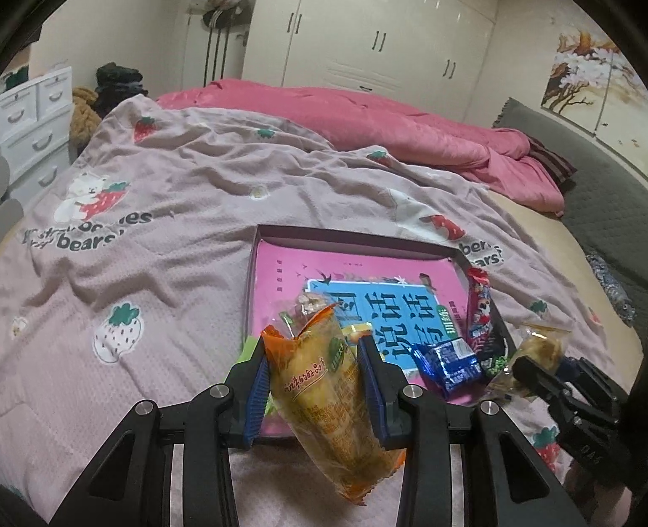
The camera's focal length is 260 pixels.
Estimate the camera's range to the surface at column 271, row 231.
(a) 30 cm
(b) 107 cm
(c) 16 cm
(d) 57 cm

a

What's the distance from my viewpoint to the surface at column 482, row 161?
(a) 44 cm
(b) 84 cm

b

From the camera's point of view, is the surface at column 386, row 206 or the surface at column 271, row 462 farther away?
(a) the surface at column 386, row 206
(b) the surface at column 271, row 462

a

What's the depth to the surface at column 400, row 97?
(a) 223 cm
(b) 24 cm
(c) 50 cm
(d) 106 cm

a

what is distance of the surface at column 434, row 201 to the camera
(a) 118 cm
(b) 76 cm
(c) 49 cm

c

